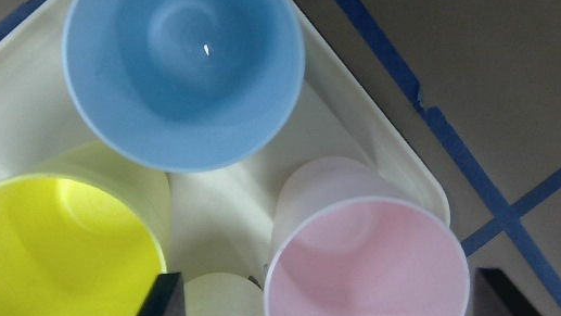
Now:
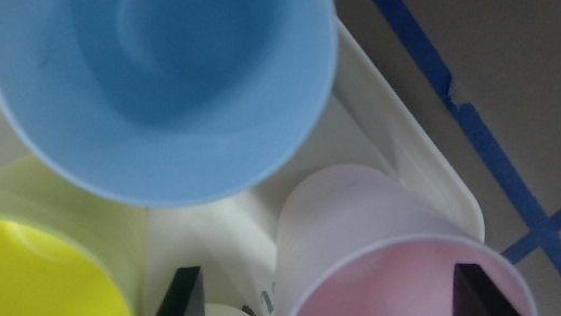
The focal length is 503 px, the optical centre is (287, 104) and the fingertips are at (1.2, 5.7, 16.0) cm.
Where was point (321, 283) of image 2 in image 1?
[301, 239]
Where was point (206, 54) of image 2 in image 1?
[216, 67]
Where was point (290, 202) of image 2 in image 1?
[285, 188]
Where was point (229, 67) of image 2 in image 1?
[234, 77]
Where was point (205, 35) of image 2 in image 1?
[216, 52]
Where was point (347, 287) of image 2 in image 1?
[328, 250]
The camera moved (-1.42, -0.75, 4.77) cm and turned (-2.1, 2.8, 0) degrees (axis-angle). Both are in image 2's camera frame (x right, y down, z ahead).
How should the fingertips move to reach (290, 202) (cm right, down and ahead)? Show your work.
Same point in image 1: (285, 188)
Lens distortion: small
With the camera's turn undone = (285, 188) rotated by (2.1, -2.8, 0) degrees = (260, 169)
Parallax in y = 169 - 202 = -33 px
Pixels from centre = 169 - 104 = 65 px
Depth = (focal length · move down - pixels from centre · move ahead) / parallax = (503 · (-0.75) - 65 · 4.77) / (-33) = (-377.25 - 310.05) / (-33) = -687.3 / (-33) = 20.8 cm
Right of the camera = (x - centre x) · depth / focal length = (290 - 287) · 20.8 / 503 = 0.1 cm
Down from the camera = (y - centre y) · depth / focal length = (202 - 104) · 20.8 / 503 = 4.1 cm
From the fingertips = (right, down, depth) - fingertips = (0.1, 4.1, 20.8) - (1.2, 5.7, 16.0) = (-1.1, -1.6, 4.8) cm
Between the fingers? no
